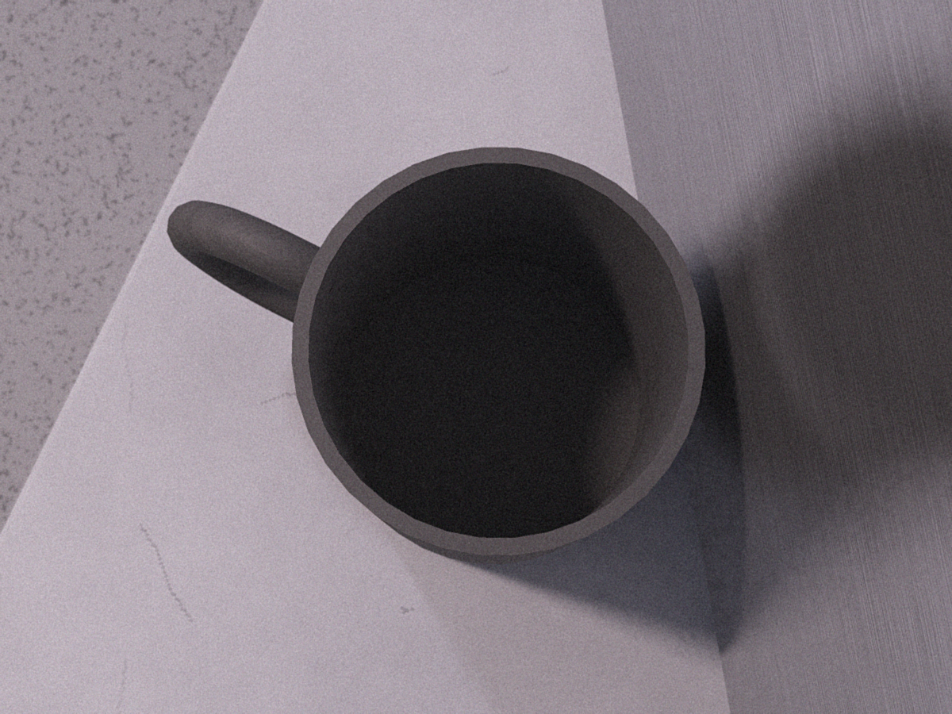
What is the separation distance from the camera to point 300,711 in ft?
1.117

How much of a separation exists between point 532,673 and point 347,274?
0.108m

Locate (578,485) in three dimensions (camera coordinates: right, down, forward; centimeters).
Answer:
(2.4, 2.9, 34.4)

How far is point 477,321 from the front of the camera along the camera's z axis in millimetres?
350

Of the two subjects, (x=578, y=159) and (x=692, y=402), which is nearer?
(x=692, y=402)

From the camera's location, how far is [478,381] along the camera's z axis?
0.348 metres

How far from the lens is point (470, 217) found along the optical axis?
1.023ft

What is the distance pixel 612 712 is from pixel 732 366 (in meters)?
0.103

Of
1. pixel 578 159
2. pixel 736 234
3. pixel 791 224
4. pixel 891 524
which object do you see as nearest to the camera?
pixel 891 524

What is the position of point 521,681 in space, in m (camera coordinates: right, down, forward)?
(0.010, 0.074, 0.342)

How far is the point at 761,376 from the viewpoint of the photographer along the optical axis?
0.252 metres

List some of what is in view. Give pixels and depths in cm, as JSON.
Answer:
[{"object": "mug", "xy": [479, 345], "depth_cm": 34.9}]

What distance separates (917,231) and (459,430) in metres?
0.193

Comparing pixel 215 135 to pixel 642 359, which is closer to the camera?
pixel 642 359

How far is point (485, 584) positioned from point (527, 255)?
0.250 feet

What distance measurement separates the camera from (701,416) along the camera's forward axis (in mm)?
317

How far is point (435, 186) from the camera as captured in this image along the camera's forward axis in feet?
0.924

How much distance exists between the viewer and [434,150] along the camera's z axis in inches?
14.20
